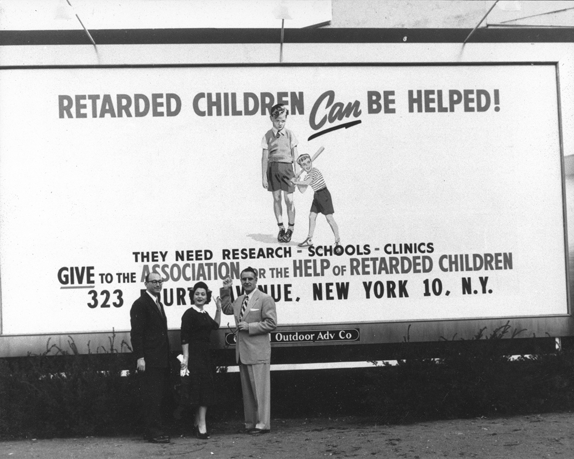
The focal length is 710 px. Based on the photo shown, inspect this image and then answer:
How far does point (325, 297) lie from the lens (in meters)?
7.42

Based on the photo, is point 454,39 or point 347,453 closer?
point 347,453

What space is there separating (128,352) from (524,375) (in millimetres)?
4071

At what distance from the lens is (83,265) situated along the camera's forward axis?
7285 millimetres

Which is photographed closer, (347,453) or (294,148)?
(347,453)

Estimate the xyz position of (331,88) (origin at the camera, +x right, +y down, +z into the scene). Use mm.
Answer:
(471, -1504, 7574)

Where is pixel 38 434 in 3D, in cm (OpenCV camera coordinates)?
(-246, 203, 703)

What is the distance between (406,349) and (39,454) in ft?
12.0

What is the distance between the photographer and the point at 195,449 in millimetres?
6500

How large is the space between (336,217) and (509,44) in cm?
269

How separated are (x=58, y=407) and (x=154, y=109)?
314 cm

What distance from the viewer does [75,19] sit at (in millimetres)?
7426

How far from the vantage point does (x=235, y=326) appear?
24.0ft

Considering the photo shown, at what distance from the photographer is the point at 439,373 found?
23.3 ft

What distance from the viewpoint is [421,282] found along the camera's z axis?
24.6 ft

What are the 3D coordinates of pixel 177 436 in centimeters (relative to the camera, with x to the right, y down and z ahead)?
(-109, 205, 703)

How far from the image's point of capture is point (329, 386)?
7.71 meters

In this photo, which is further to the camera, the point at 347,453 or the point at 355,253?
the point at 355,253

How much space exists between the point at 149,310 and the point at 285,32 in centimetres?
324

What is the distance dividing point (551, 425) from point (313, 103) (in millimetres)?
4025

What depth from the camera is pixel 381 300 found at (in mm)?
7465
